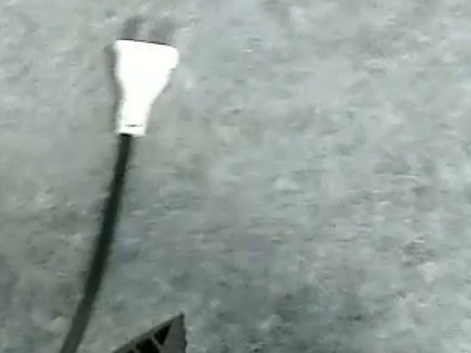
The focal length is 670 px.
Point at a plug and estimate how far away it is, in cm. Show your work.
Location: (142, 84)
Opposite edges: (146, 42), (146, 128)
Span in pixels = 128 − 42 = 86 px
True span ≈ 3.5 cm
Distance = focal length × true span ÷ span in pixels = 670 × 3.5 ÷ 86 = 27.3 cm
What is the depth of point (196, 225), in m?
0.27
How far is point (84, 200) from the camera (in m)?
0.27
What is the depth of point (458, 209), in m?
0.26
